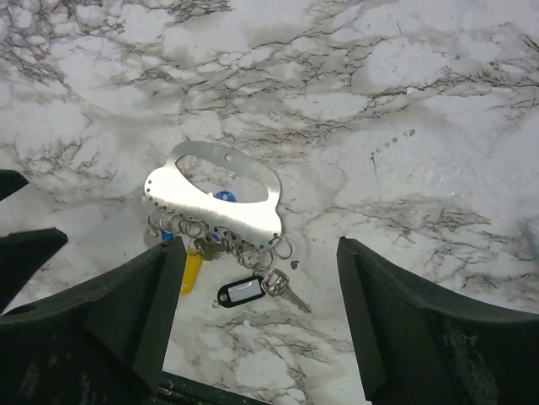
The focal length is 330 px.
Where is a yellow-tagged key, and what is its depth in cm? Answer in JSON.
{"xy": [194, 261], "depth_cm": 33.3}
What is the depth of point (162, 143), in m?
0.342
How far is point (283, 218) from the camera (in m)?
0.314
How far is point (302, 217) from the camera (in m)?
0.310
